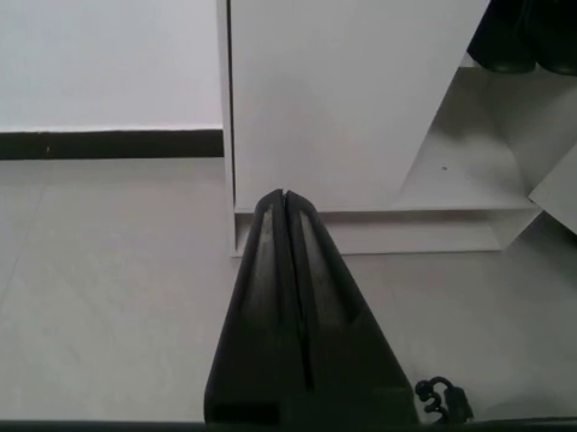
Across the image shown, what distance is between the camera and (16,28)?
2.019 ft

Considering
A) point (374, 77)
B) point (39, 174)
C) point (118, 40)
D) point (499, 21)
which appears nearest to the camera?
point (374, 77)

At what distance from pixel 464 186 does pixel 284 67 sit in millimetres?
408

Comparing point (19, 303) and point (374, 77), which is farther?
point (19, 303)

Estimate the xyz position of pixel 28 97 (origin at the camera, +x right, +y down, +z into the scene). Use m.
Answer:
(-0.502, -0.229, 0.707)

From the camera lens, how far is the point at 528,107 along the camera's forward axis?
2.258ft

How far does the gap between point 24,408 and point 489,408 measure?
0.70 metres

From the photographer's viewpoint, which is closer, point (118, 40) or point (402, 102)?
point (402, 102)

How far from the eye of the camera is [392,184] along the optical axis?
59.9 cm

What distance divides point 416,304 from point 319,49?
0.49 meters

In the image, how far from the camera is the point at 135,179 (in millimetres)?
797

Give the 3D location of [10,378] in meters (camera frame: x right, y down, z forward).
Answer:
(-0.428, 0.251, 0.553)

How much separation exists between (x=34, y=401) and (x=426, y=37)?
70.7cm

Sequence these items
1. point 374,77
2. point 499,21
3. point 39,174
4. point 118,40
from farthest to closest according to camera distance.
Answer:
point 39,174 → point 118,40 → point 499,21 → point 374,77

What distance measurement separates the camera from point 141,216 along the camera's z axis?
74.7cm

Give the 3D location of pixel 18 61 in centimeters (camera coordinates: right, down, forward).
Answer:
(-48.5, -27.8, 65.6)

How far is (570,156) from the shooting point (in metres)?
0.59

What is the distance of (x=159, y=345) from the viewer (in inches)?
24.04

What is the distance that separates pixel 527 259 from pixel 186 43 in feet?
2.49

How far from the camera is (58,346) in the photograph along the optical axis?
58.9 cm

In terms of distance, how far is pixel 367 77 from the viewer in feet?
1.48

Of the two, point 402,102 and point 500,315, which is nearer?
point 402,102

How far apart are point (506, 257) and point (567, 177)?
0.23 meters
